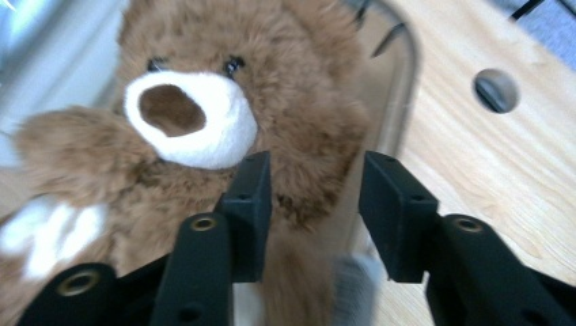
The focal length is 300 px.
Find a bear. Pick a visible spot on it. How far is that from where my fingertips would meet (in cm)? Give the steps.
Where the fingertips would meet: pixel (310, 185), depth ≈ 11.2 cm
Bear: pixel (190, 122), depth ≈ 12.7 cm
Ahead = object depth − fingertip depth = 12.7 − 11.2 = 1.5 cm
Right of the fingertips ≈ -5.0 cm
Down from the fingertips ≈ -2.6 cm
Distance = √(ahead² + right² + down²) = √(1.5² + (-5.0)² + (-2.6)²) = 5.8 cm
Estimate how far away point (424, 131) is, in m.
0.280
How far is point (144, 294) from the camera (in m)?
0.064
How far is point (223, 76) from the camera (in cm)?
12.9
